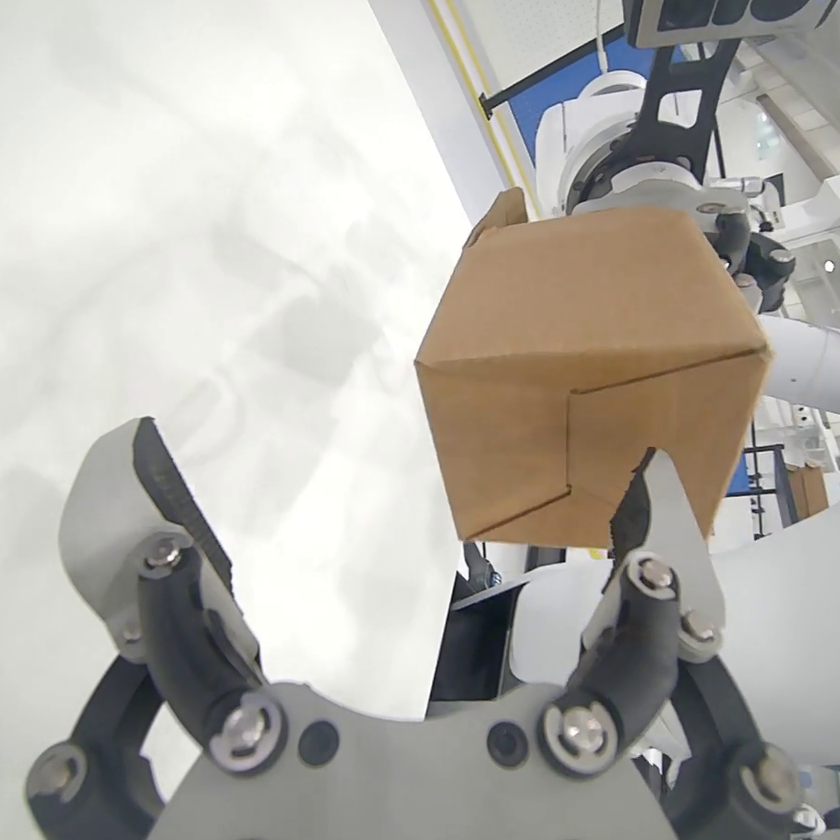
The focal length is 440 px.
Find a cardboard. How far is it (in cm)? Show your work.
Pixel: (579, 344)
Edges: (417, 356), (757, 397)
Size in the image = √((757 − 417)² + (397 − 356)²) = 342 px
True size ≈ 8.1 cm
Depth = focal length × true size / size in the image = 440 × 8.1 / 342 = 10.4 cm
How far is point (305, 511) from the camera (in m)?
0.325
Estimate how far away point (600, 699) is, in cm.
6.1
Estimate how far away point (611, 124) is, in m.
0.233
